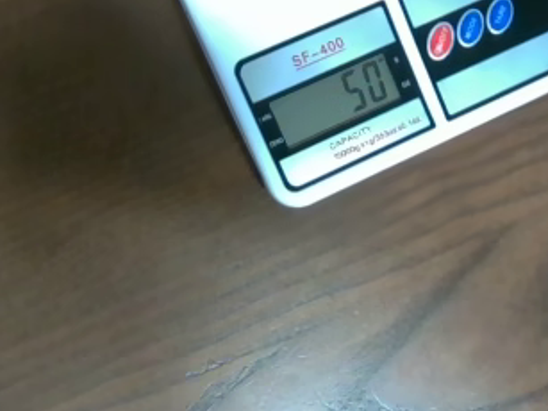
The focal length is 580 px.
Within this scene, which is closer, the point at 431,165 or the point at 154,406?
the point at 154,406

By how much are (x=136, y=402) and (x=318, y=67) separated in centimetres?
15.2

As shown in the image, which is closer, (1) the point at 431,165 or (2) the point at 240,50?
(2) the point at 240,50

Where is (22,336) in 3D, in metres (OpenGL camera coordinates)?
(-0.099, -0.052, -0.227)

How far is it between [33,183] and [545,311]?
8.84 inches

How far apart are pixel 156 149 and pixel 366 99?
8.8 centimetres

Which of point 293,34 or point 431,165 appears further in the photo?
point 431,165

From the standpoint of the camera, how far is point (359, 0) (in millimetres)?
232

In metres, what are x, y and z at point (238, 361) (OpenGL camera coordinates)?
(-0.015, -0.064, -0.236)

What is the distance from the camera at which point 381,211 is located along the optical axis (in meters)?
0.249

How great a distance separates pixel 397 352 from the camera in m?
0.244

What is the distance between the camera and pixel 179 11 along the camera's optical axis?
0.246m

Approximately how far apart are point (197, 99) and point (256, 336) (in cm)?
10.1

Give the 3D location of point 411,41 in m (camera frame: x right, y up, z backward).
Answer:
(0.055, 0.066, -0.236)

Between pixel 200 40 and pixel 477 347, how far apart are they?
0.172 m

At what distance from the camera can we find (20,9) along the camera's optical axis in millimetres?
239

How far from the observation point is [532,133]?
0.260 metres

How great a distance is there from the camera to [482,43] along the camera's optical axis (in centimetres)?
24.1

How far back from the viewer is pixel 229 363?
9.27 inches

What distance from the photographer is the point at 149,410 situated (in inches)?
9.06

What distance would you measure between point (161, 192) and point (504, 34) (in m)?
0.157
